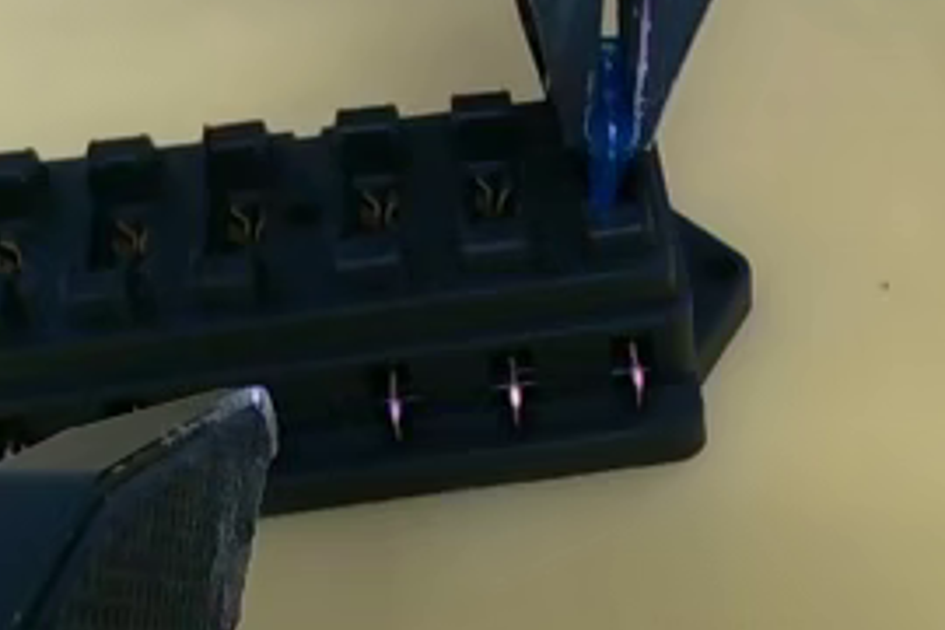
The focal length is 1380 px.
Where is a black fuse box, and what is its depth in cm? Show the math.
Position in the image: (449, 327)
Edge pixels: (309, 137), (354, 502)
Apparent span = sqrt((354 - 309)^2 + (502 - 137)^2) = 368 px
True span: about 4.5 cm
Depth = focal length * true span / apparent span = 1380 * 4.5 / 368 = 16.9 cm
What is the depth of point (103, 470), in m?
0.078
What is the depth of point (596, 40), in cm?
14.8
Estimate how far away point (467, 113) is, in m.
0.166
